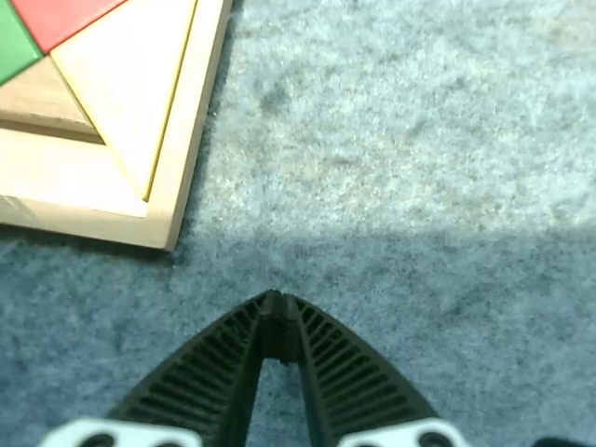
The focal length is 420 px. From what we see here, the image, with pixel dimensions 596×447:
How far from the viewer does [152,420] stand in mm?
78

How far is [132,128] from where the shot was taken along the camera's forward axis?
0.475ft

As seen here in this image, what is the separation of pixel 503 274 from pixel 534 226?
0.063 feet

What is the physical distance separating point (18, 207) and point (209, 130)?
0.070 m

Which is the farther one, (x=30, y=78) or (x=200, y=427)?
(x=30, y=78)

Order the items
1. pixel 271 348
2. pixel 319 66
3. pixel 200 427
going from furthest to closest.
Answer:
pixel 319 66, pixel 271 348, pixel 200 427

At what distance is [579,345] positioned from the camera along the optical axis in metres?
0.132

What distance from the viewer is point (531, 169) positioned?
14.4 centimetres

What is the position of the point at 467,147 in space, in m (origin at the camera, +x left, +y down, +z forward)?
(-0.055, -0.026, 0.146)

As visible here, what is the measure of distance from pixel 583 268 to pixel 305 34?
0.413 feet

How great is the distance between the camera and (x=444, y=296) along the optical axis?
137 millimetres

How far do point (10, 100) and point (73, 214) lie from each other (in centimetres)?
5.0

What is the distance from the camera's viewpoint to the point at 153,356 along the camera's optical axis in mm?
139

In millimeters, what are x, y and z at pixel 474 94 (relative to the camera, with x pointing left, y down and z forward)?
(-59, -46, 150)

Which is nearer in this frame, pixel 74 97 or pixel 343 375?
pixel 343 375

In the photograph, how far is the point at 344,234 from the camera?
14.3 cm

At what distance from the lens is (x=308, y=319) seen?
0.117 m
